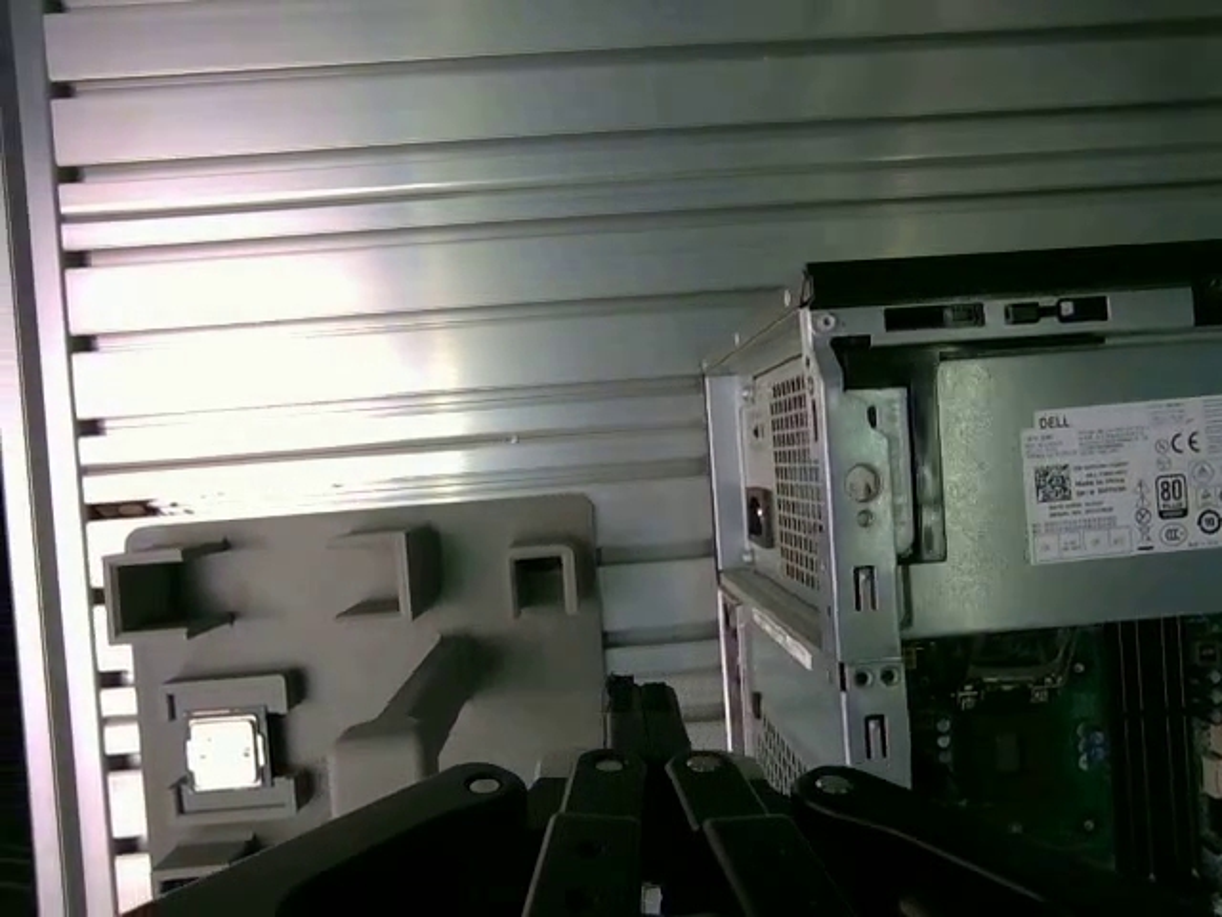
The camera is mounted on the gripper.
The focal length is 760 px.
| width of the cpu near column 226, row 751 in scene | 3 centimeters |
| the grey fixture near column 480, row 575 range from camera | 36 centimeters |
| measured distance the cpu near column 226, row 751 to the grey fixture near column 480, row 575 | 14 centimeters |
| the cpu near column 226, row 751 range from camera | 34 centimeters |
